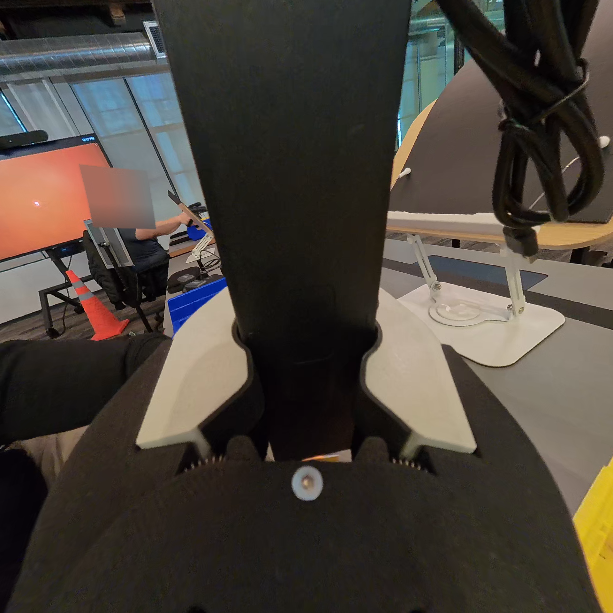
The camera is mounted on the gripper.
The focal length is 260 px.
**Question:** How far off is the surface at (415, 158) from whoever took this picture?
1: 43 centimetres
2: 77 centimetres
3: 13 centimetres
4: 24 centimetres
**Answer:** 1

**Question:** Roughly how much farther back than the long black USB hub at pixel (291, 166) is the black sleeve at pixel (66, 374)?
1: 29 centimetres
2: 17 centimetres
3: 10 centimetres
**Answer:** 1

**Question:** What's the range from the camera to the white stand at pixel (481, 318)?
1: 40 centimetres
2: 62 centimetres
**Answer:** 1

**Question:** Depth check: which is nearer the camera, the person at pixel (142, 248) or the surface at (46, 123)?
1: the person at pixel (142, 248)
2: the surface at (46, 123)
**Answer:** 1

